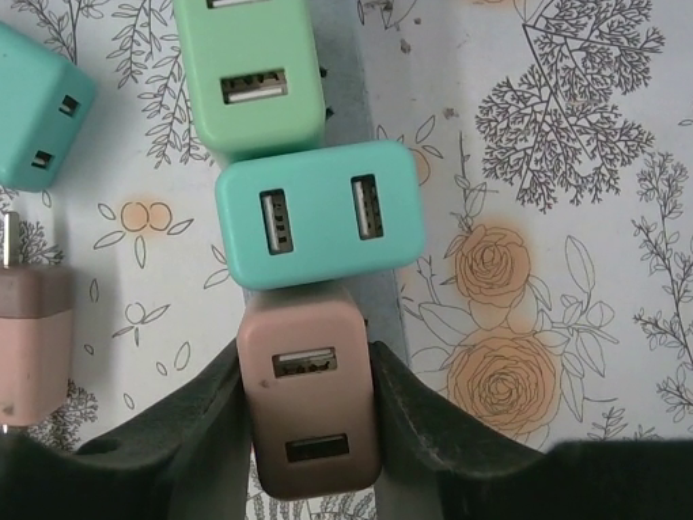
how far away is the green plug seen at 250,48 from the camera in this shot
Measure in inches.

4.0 inches.

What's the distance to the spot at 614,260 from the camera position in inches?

7.4 inches.

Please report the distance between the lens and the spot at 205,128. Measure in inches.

4.0 inches.

